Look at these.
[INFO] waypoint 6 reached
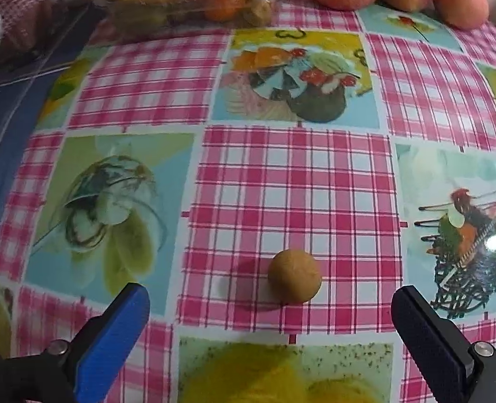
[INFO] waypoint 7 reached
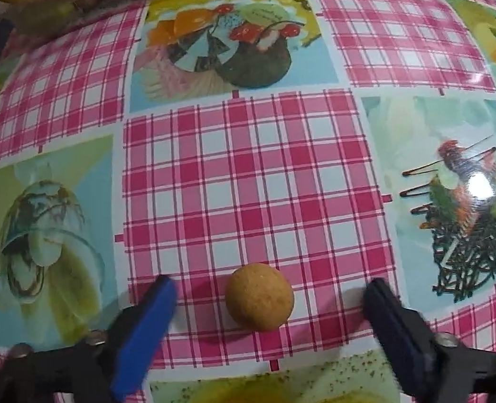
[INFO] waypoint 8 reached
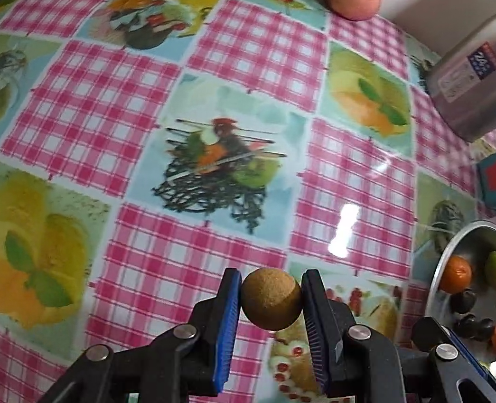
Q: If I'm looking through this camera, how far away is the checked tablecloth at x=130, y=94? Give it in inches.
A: 8.3
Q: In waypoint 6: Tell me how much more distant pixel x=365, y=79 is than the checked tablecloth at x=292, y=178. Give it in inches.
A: 1.1
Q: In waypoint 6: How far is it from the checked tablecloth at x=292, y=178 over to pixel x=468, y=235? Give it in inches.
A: 4.8
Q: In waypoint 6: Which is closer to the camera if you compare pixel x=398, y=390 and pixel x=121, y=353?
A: pixel x=121, y=353
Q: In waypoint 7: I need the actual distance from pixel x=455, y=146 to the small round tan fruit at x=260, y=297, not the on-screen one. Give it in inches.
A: 5.2
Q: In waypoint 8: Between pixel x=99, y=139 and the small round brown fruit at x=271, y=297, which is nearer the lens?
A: small round brown fruit at x=271, y=297
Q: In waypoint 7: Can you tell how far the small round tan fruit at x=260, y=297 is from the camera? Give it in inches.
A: 3.8
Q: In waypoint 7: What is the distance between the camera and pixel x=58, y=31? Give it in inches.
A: 6.9
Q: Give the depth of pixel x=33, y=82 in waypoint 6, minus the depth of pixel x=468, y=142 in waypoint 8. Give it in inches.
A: -3.0
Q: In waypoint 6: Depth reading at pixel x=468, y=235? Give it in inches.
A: 5.8
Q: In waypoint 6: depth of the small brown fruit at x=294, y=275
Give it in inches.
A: 5.0
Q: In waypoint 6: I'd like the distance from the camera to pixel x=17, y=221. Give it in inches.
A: 6.9
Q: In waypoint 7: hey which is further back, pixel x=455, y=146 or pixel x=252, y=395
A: pixel x=455, y=146
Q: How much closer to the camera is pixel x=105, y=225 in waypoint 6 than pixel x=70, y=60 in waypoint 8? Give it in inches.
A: 1.5
